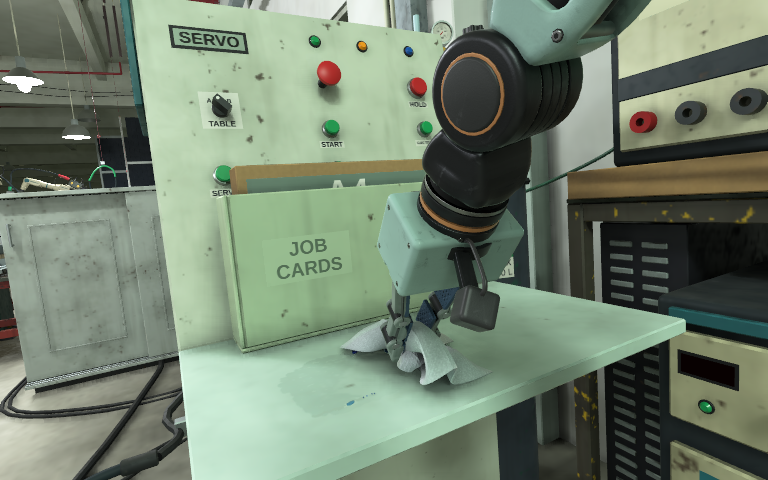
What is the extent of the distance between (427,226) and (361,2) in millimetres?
2872

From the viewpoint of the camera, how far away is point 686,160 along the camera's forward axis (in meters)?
0.700

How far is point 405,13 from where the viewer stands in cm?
167.0

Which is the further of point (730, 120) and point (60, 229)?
point (60, 229)

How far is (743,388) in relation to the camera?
58.4cm

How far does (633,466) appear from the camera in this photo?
36.80 inches

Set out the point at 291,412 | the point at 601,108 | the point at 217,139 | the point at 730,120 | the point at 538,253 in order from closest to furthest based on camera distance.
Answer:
1. the point at 291,412
2. the point at 217,139
3. the point at 730,120
4. the point at 601,108
5. the point at 538,253

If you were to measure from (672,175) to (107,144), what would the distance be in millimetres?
12379

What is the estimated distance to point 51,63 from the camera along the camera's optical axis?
9.701 meters

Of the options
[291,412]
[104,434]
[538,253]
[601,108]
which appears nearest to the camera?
[291,412]

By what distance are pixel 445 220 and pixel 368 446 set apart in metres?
0.177

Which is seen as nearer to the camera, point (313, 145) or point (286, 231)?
point (286, 231)

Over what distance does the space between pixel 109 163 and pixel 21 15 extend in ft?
11.647

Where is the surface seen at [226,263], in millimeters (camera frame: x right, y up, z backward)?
(-208, -31, -541)

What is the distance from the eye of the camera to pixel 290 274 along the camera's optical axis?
21.21 inches

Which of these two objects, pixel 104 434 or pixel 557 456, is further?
pixel 104 434

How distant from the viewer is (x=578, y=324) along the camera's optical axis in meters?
0.522

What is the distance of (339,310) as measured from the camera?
0.575 metres

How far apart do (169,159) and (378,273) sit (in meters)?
0.337

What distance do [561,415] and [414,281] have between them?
1667 mm

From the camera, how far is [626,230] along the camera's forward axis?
2.909 feet

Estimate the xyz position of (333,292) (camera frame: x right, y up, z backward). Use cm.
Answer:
(-7.0, -7.3, -56.9)

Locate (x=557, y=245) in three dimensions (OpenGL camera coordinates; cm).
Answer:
(66.8, -2.1, -157.6)
